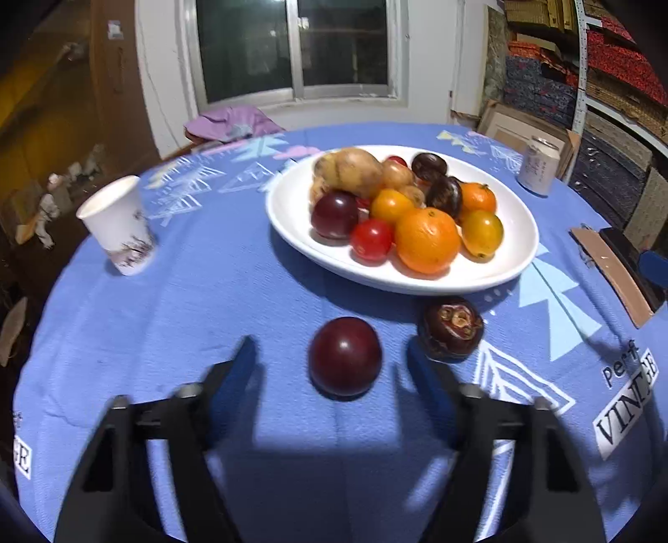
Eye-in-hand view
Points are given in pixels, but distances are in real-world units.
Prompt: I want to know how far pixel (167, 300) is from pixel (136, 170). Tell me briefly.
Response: roughly 1.138 m

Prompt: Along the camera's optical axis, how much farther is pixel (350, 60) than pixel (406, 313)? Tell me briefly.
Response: Around 0.883 m, I think.

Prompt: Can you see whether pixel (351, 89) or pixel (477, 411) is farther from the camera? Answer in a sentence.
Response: Pixel (351, 89) is further away.

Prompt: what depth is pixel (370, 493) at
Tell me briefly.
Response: Approximately 0.088 m.

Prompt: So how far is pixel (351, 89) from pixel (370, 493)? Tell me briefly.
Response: Best guess: 1.568 m.

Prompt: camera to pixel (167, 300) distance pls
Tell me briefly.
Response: Estimated at 0.179 m.

